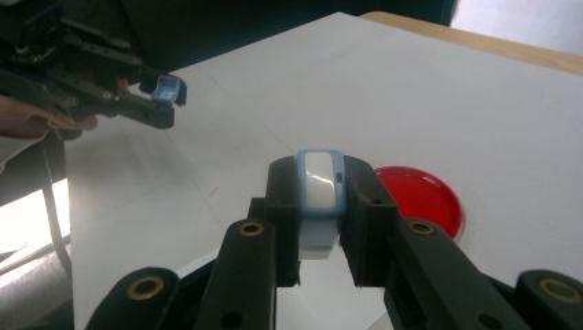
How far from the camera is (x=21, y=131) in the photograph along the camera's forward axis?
248 millimetres

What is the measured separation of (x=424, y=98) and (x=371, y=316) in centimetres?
24.2

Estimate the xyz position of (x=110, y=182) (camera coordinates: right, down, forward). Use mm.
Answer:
(-175, 17, 289)

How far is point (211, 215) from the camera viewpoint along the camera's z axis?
24.2 cm

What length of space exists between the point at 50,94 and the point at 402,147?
0.275 meters

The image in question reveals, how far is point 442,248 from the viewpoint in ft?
0.208

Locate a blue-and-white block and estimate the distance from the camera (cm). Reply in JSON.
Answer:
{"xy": [319, 189], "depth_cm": 8.8}

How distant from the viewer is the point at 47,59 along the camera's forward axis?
20.9 cm

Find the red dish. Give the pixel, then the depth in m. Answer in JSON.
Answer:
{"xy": [421, 194], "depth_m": 0.213}

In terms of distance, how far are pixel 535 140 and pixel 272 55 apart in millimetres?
345

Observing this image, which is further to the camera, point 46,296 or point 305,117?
point 46,296

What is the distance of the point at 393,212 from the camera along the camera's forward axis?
0.240ft

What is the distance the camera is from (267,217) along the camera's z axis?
7.4cm

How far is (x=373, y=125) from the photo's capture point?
0.301 metres

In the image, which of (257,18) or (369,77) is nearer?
(369,77)

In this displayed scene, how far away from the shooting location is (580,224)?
194 millimetres

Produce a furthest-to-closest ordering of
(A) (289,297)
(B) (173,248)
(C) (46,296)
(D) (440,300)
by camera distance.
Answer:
(C) (46,296) > (B) (173,248) > (A) (289,297) > (D) (440,300)

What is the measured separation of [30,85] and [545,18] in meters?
1.724

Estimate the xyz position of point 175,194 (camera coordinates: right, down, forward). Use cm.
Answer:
(-10.3, 2.7, 26.5)
